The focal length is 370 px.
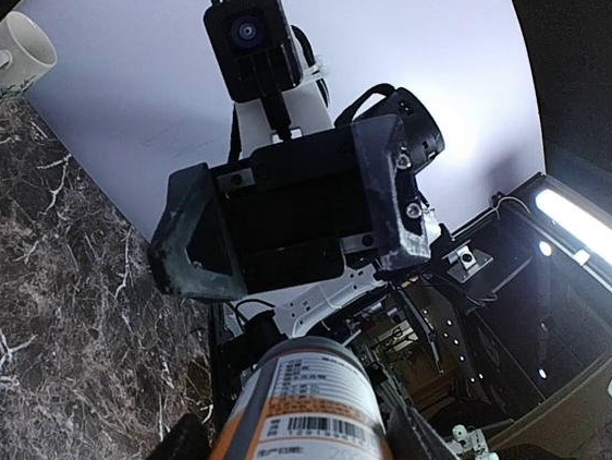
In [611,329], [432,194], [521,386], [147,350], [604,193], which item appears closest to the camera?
[147,350]

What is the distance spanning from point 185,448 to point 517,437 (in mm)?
2690

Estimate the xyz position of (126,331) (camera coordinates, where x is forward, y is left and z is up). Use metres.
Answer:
(0.455, 0.243, -0.139)

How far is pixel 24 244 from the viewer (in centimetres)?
35.0

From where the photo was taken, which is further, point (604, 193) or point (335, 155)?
point (604, 193)

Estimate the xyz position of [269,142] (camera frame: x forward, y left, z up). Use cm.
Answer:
(18.8, 1.9, 4.5)

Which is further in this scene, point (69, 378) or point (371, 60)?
point (371, 60)

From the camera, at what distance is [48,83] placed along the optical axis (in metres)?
0.536

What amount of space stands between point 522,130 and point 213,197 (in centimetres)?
92.3

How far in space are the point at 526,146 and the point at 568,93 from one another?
7.381 ft

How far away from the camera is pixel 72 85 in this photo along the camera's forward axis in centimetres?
55.5

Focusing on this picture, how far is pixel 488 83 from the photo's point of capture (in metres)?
0.745

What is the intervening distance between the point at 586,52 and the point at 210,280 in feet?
9.900

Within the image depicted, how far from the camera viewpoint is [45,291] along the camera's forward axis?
0.347m

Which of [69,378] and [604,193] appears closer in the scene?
[69,378]

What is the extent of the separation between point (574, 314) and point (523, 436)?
7.298ft

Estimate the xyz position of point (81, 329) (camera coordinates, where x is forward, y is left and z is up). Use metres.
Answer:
(0.373, 0.263, -0.117)

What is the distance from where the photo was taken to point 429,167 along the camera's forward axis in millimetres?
821

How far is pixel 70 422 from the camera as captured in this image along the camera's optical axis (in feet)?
0.915

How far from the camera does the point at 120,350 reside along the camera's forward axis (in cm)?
42.0

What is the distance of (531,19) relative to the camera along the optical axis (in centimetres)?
224.8

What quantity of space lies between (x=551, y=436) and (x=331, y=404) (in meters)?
2.679

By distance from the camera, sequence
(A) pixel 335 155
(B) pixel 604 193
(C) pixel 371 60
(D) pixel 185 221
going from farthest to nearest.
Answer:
1. (B) pixel 604 193
2. (C) pixel 371 60
3. (A) pixel 335 155
4. (D) pixel 185 221
